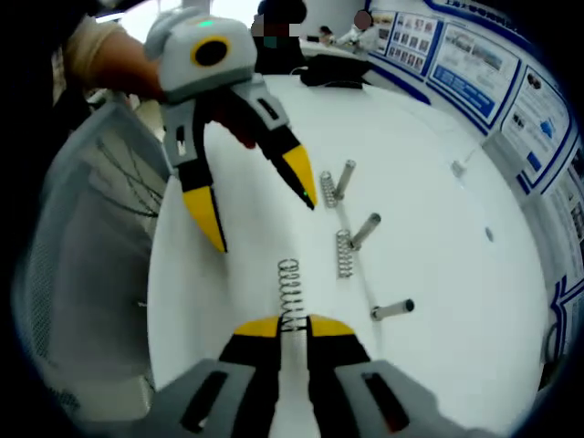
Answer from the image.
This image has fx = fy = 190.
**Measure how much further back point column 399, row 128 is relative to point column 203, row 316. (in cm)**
24.0 centimeters

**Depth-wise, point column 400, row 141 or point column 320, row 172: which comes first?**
Point column 320, row 172

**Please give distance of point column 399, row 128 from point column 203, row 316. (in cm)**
54.8 centimeters

